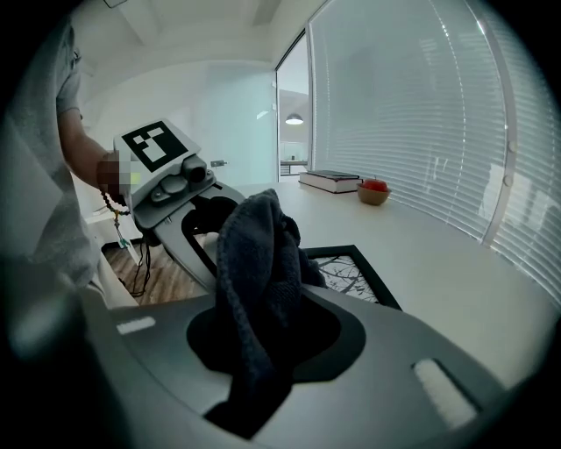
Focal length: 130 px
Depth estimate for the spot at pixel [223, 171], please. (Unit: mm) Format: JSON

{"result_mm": 1613}

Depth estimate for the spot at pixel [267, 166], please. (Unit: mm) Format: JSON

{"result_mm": 1790}

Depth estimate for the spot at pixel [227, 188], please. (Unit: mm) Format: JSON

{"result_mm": 171}

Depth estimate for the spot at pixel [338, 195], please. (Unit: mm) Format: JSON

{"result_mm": 466}

